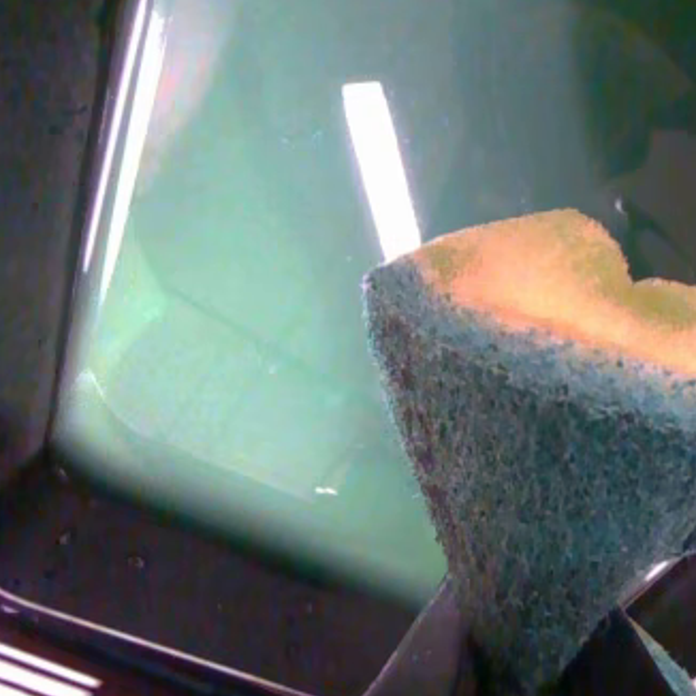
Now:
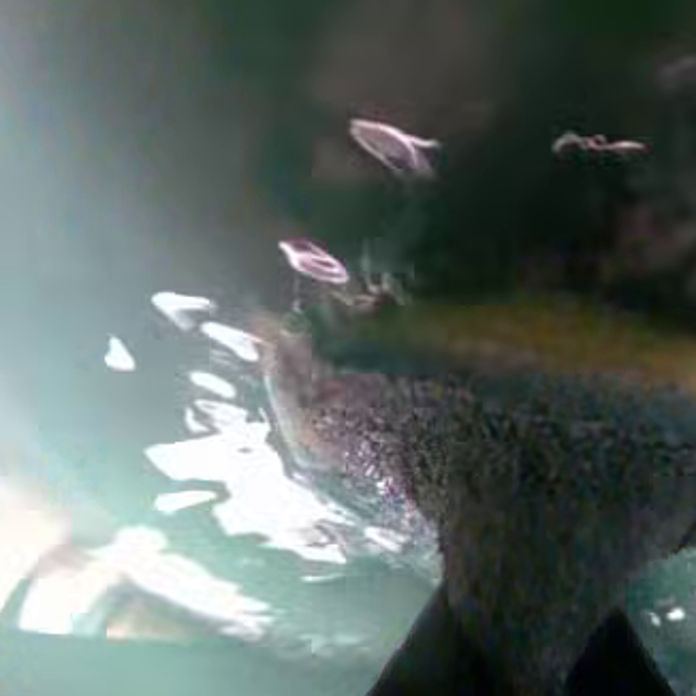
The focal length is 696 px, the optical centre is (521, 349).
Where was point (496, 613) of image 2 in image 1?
moved
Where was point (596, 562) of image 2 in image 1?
moved
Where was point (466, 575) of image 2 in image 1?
on the gripper
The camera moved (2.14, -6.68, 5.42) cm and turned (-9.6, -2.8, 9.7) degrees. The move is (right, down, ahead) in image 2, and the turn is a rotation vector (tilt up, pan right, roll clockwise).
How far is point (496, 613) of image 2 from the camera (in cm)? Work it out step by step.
Match in image 1: it moved, so can't triangulate
Depth by eye ≈ 7.6 cm
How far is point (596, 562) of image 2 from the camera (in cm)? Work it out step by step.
Match in image 1: it moved, so can't triangulate
Depth by eye ≈ 7.3 cm
